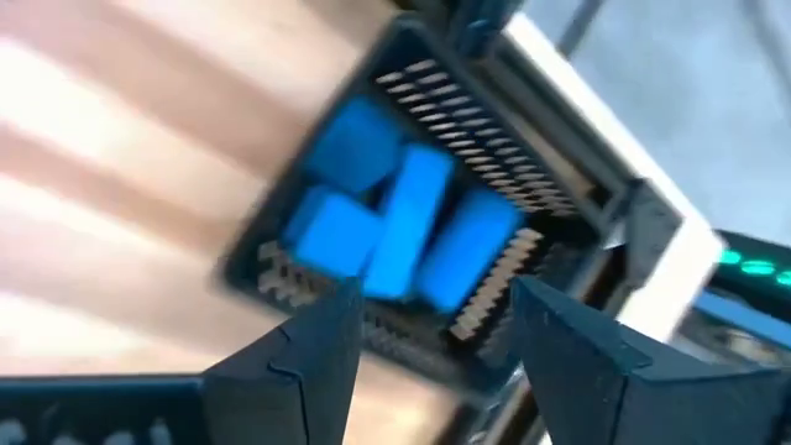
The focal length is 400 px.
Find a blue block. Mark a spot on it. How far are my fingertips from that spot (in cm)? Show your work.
Where the fingertips would meet: pixel (442, 291), depth: about 10.9 cm
Blue block: pixel (410, 205), depth: about 18.8 cm
Ahead = object depth - fingertip depth = 18.8 - 10.9 = 7.9 cm
Right of the fingertips: about -0.7 cm
Down from the fingertips: about -2.7 cm
Total distance = sqrt(ahead^2 + right^2 + down^2) = sqrt(7.9^2 + (-0.7)^2 + (-2.7)^2) = 8.4 cm
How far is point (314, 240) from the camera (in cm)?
16.1
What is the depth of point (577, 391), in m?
0.073
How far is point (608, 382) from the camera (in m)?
0.064
